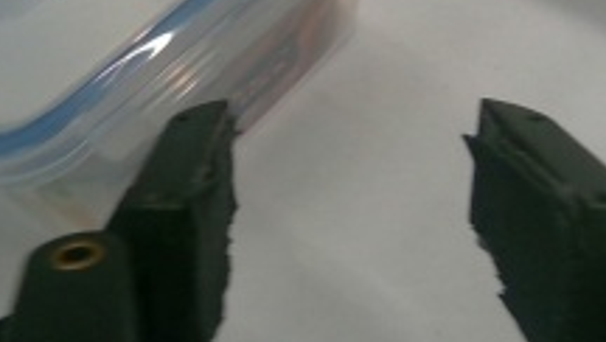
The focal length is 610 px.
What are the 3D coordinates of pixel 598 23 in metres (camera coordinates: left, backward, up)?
(-0.096, -0.193, 0.048)

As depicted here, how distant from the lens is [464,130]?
0.18m

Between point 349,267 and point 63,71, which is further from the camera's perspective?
point 349,267

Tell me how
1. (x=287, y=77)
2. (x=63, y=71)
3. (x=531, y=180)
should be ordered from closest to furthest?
1. (x=531, y=180)
2. (x=63, y=71)
3. (x=287, y=77)

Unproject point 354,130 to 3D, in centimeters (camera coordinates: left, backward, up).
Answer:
(-1.5, -18.0, 1.2)

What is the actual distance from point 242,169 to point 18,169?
0.08 metres

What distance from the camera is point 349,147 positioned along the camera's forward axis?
0.18 metres

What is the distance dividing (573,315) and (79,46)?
90mm

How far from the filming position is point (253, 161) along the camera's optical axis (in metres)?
0.18

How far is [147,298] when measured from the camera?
0.07 metres

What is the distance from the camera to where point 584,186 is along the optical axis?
2.96 inches

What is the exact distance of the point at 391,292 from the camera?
16.0 centimetres

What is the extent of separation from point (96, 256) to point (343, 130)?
4.70 inches

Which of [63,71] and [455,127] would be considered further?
[455,127]

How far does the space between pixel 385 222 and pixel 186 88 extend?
0.07m

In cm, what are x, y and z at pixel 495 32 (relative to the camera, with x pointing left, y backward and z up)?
(-6.2, -19.4, 4.5)

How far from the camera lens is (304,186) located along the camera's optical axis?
0.568ft

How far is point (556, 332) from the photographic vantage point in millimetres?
78

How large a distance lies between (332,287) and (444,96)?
0.07 m

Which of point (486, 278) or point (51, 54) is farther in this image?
point (486, 278)

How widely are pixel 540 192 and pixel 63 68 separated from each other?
81mm

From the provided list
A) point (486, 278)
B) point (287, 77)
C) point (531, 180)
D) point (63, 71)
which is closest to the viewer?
point (531, 180)

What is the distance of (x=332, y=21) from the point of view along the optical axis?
18.9cm
